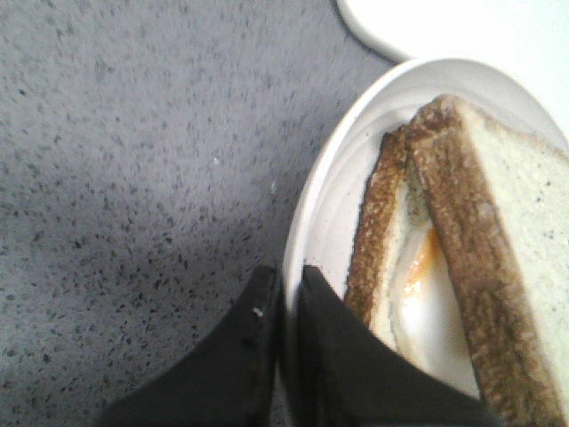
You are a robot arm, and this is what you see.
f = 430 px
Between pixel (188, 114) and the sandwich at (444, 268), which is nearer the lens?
The sandwich at (444, 268)

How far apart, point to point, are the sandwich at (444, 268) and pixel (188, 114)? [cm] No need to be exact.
About 12 cm

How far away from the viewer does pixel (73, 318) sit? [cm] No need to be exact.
About 15 cm

